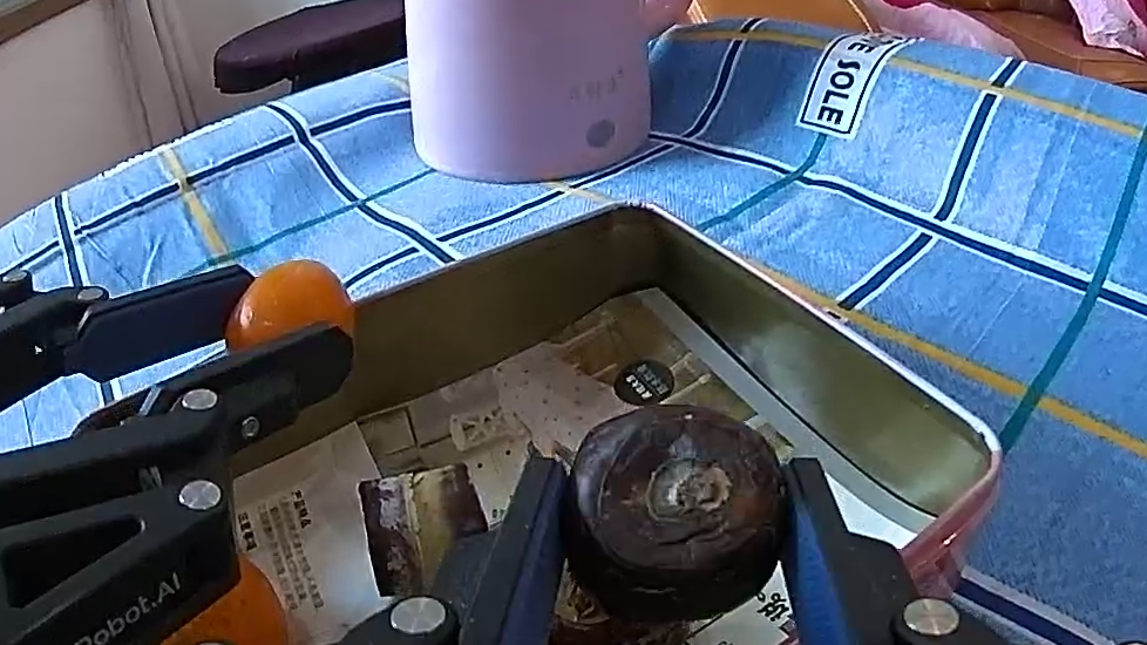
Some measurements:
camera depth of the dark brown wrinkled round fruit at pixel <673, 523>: 10 cm
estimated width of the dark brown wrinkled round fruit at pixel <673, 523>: 3 cm
